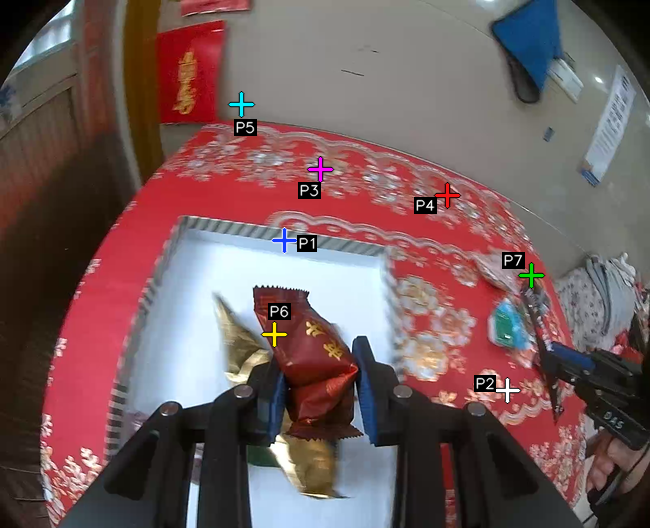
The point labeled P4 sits 0.46 m from the camera.
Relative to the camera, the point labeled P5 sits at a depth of 0.44 m.
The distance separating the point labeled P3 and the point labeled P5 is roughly 0.28 m.
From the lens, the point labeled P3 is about 0.39 m away.
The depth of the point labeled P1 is 0.25 m.
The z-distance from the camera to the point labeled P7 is 0.38 m.
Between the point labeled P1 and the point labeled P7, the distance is 0.50 m.
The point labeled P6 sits 0.09 m from the camera.
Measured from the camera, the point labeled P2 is 0.23 m away.
